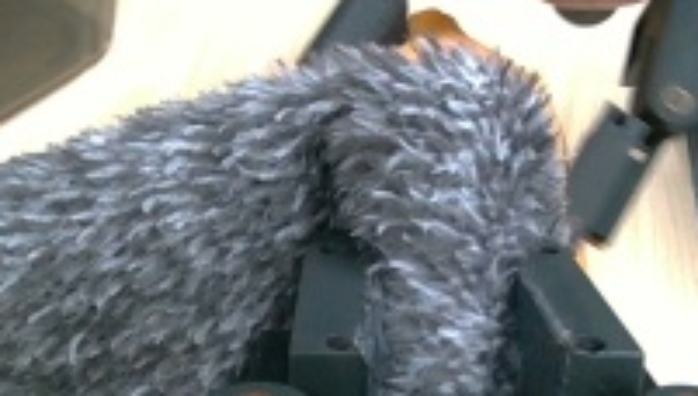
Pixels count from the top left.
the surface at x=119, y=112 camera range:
297mm
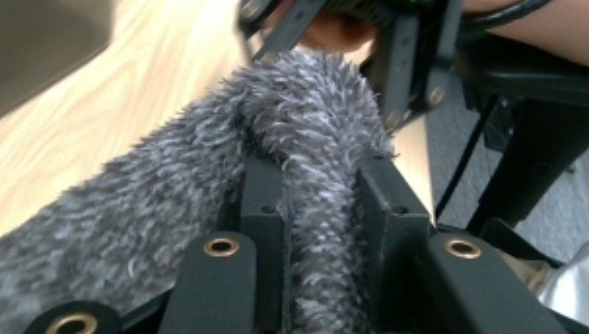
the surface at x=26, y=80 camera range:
265mm
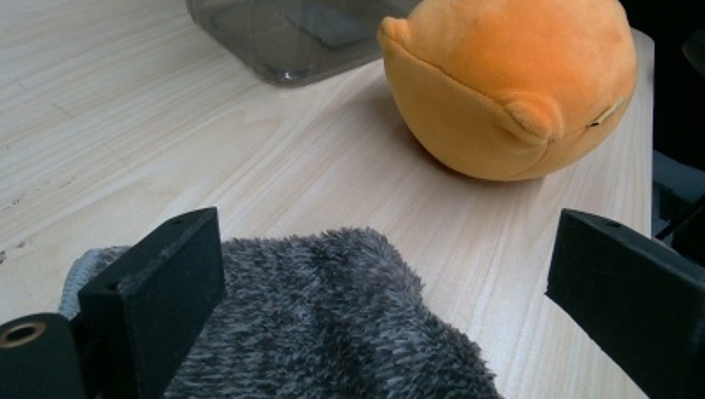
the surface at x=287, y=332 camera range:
137mm
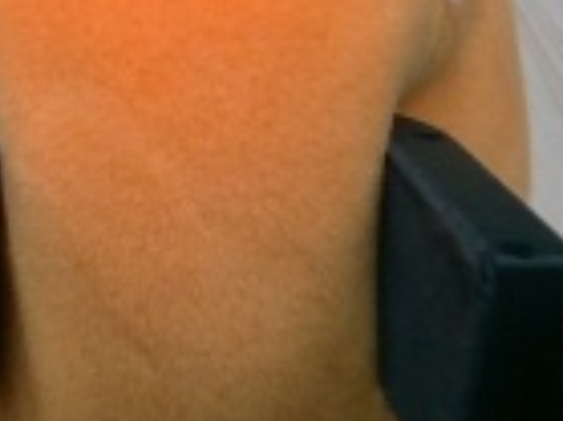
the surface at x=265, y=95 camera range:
84mm
